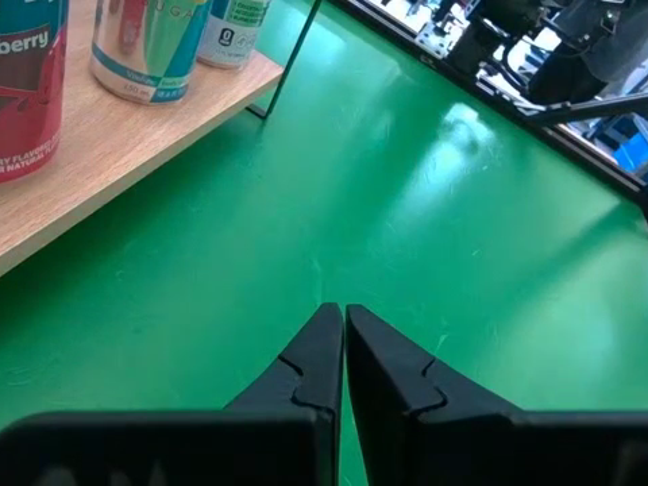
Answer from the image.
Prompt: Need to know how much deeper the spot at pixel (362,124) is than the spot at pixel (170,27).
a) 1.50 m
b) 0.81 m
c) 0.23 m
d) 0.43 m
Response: c

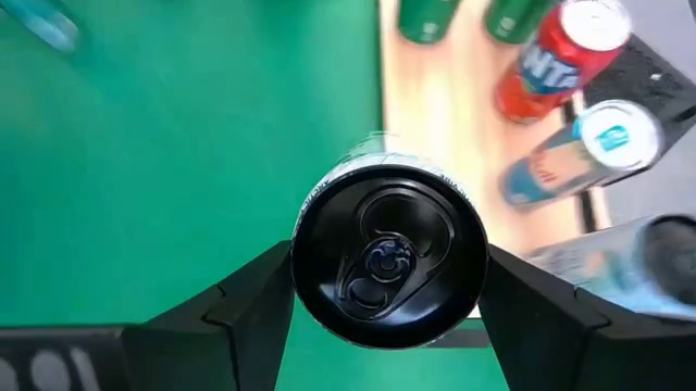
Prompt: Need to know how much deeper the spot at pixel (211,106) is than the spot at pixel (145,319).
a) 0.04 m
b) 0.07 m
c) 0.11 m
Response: b

